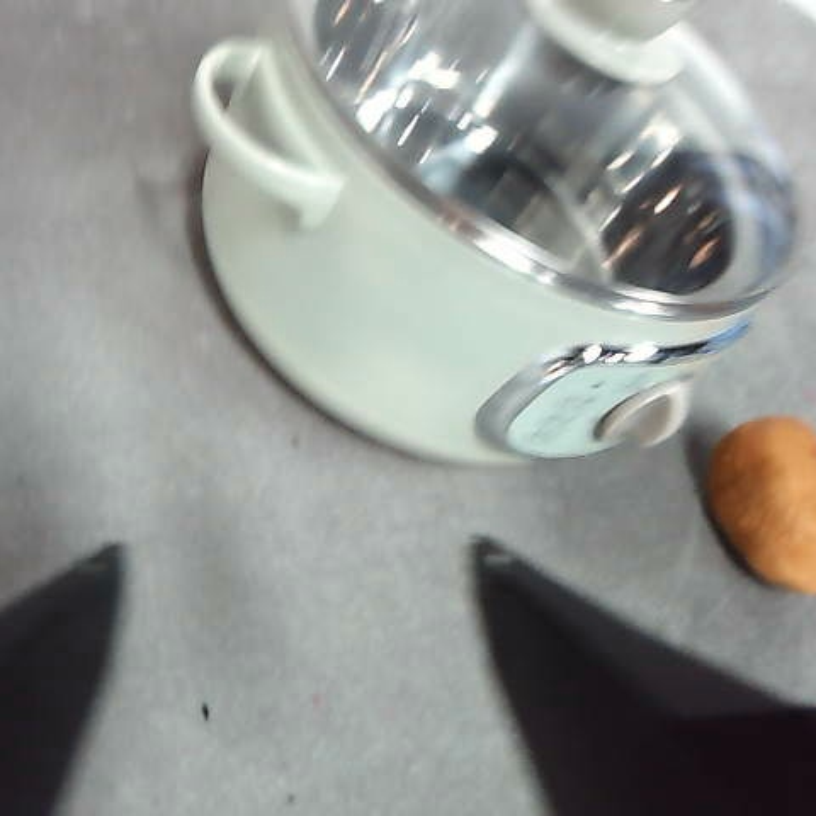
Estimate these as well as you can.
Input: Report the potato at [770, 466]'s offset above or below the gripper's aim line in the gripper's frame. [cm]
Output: 8.8 centimetres down
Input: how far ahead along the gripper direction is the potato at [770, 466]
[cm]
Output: Approx. 23.2 centimetres
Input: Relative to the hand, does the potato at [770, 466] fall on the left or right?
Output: Right
